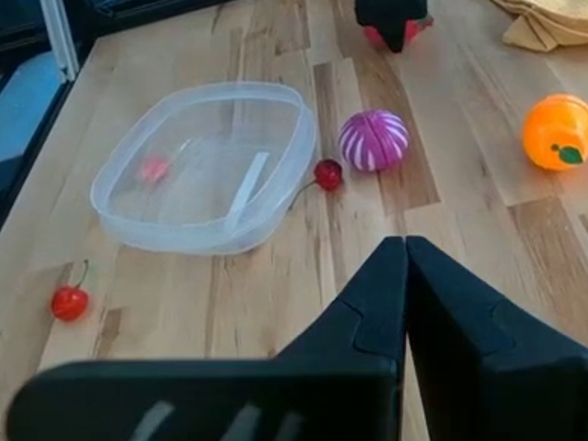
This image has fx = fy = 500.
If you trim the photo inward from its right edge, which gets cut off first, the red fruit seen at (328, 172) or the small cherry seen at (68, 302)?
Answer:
The red fruit
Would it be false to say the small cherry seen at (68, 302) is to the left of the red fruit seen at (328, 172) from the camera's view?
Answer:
No
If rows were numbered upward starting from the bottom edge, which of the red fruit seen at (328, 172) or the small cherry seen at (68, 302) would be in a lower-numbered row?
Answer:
The small cherry
